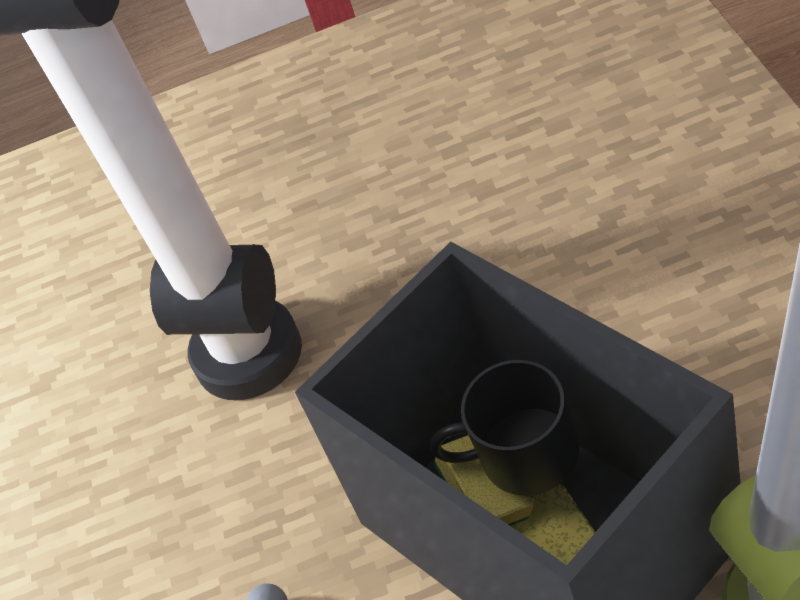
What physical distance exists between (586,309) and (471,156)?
0.284 m

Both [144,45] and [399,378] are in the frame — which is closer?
[399,378]

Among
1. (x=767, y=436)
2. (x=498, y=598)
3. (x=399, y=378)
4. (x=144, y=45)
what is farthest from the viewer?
(x=144, y=45)

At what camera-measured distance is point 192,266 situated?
1.291 metres

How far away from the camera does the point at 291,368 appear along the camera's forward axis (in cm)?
142.2

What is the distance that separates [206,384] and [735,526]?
2.011 feet

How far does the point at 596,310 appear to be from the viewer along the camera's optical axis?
138.4cm

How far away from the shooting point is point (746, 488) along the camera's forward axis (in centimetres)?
103.2

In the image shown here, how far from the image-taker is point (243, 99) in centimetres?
175.1

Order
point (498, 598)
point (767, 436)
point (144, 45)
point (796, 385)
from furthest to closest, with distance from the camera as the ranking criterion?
point (144, 45) → point (498, 598) → point (767, 436) → point (796, 385)

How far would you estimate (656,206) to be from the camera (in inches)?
57.37

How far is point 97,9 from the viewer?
1053 millimetres

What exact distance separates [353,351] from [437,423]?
18.2 cm

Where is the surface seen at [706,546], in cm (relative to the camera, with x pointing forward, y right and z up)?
(111.9, 25.9, -20.8)

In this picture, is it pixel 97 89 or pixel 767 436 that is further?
pixel 97 89

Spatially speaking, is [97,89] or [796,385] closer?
[796,385]

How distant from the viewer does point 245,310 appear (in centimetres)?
132.3

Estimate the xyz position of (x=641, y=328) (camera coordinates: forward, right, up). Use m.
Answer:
(1.356, 0.247, -0.029)

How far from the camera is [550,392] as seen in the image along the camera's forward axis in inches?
46.32

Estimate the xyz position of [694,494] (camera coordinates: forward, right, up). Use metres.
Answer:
(1.049, 0.233, -0.154)

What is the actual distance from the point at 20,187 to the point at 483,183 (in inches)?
24.77

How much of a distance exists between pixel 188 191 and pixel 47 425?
0.380 meters

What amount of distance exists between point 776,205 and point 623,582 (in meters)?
0.558
